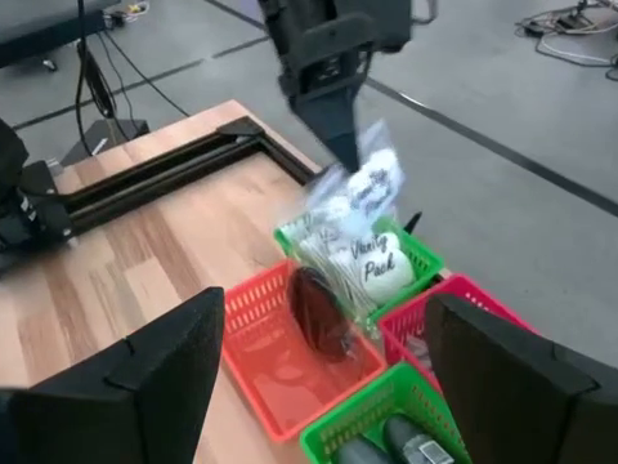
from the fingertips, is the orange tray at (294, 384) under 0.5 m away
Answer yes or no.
Yes.
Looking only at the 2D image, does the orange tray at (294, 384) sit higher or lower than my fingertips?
Lower.
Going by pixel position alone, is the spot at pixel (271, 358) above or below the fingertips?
Below.
